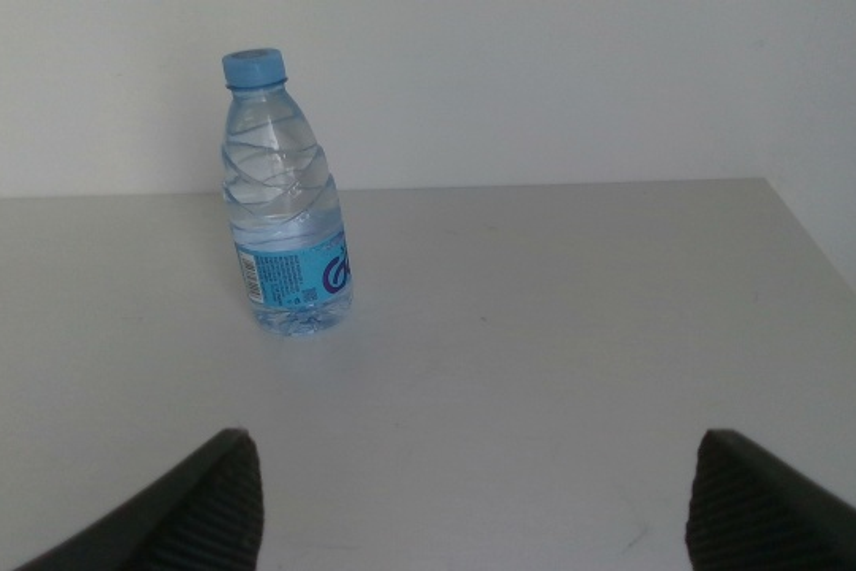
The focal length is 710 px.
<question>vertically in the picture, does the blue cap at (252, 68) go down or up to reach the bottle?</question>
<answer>down</answer>
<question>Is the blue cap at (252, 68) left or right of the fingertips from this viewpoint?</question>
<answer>left</answer>
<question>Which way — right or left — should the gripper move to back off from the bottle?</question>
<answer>right</answer>
